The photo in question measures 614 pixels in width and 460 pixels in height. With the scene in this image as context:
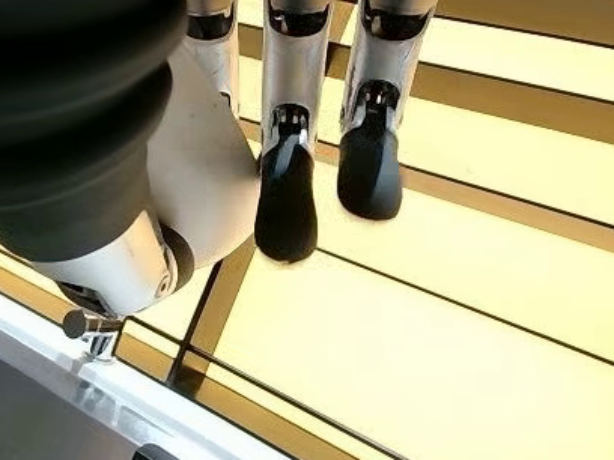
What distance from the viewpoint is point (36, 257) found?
8.1cm

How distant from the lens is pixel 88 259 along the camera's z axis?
86mm

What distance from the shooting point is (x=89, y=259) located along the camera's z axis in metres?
0.086

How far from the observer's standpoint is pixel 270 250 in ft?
0.432

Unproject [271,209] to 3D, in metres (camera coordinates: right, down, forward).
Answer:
(-0.010, -0.006, 0.135)

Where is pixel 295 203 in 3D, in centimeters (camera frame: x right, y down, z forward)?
(-0.3, -0.7, 13.6)

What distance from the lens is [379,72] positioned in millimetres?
139

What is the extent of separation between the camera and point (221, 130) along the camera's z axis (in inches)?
5.19

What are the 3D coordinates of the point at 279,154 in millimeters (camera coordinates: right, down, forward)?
(-8, -21, 135)

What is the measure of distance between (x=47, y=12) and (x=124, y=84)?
12mm

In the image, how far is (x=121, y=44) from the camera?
54 millimetres

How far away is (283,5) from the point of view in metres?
0.121

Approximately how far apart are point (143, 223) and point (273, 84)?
0.225 ft

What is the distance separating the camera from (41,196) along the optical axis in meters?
0.061

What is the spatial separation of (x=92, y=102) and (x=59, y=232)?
0.086 feet
